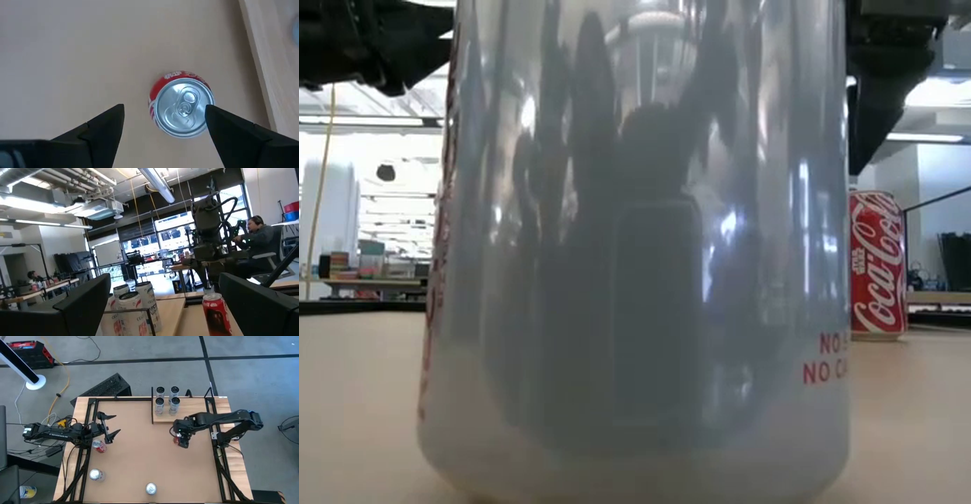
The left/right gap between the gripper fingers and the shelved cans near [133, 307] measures 5 cm left.
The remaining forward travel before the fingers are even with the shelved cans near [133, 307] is 21 cm.
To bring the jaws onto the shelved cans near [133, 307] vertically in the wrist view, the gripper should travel 20 cm down.
